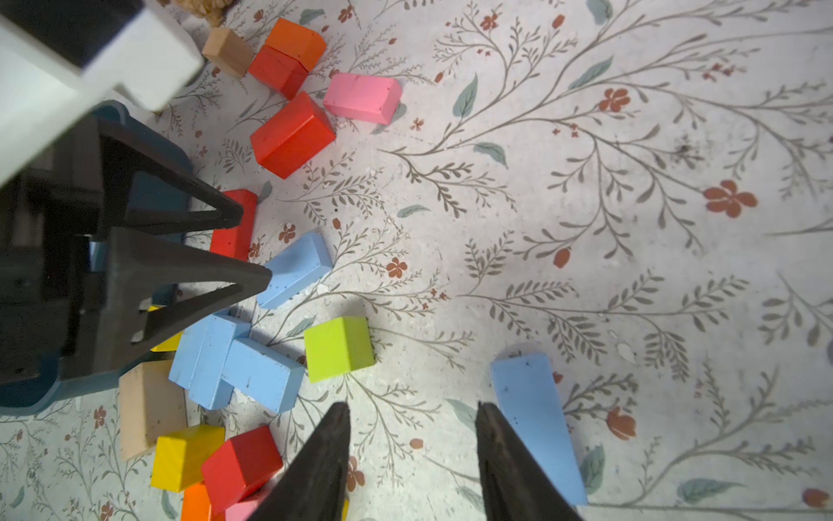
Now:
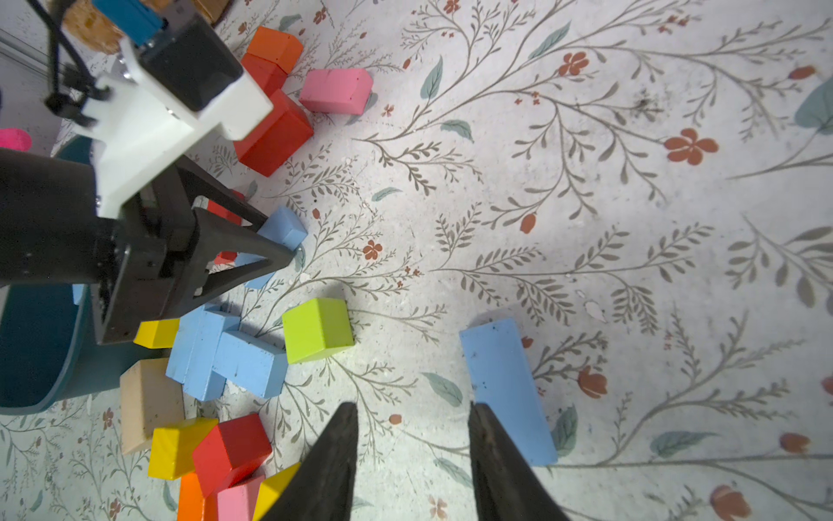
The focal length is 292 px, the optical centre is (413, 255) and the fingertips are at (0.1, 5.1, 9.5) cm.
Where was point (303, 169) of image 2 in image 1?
[323, 175]
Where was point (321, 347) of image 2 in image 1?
[347, 369]
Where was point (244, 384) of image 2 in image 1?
[254, 395]
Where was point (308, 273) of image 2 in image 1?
[326, 285]
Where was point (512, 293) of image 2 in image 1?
[543, 327]
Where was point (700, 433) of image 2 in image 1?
[726, 482]
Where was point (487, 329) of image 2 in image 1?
[520, 364]
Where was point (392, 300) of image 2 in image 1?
[417, 322]
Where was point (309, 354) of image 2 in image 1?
[333, 374]
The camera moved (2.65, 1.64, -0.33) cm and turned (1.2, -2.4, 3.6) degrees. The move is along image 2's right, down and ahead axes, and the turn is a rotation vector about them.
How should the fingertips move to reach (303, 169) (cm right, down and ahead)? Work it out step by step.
Same point in image 1: (323, 175)
Lens distortion: small
Without the rotation = (323, 175) rotated by (-1.2, 2.4, -3.6) degrees = (332, 188)
Disparity in x = 332 − 303 = 29 px
Pixels from centre = 332 − 413 = -81 px
Depth = (focal length × move right − pixels from centre × move ahead) ÷ disparity = (292 × 2.65 − (-81) × (-0.33)) ÷ 29 = (773.8 − 26.73) ÷ 29 = 747.07 ÷ 29 = 25.8 cm
Right of the camera ≈ -9.7 cm
Down from the camera ≈ -7.1 cm
Offset = (right, down, depth) − fingertips = (-9.7, -7.1, 25.8) − (0.1, 5.1, 9.5) = (-9.8, -12.2, 16.3) cm
Between the fingers? no
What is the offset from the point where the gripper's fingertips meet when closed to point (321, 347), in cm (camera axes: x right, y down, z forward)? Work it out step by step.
Same point in image 1: (347, 369)
Lens distortion: small
Without the rotation = (347, 369) rotated by (-1.2, 2.4, -3.6) degrees = (367, 379)
Disparity in x = 367 − 321 = 46 px
Pixels from centre = 367 − 413 = -46 px
Depth = (focal length × move right − pixels from centre × move ahead) ÷ disparity = (292 × 2.65 − (-46) × (-0.33)) ÷ 46 = (773.8 − 15.18) ÷ 46 = 758.62 ÷ 46 = 16.5 cm
Right of the camera ≈ -5.2 cm
Down from the camera ≈ 4.9 cm
Offset = (right, down, depth) − fingertips = (-5.2, 4.9, 16.5) − (0.1, 5.1, 9.5) = (-5.3, -0.2, 7.0) cm
Between the fingers? no
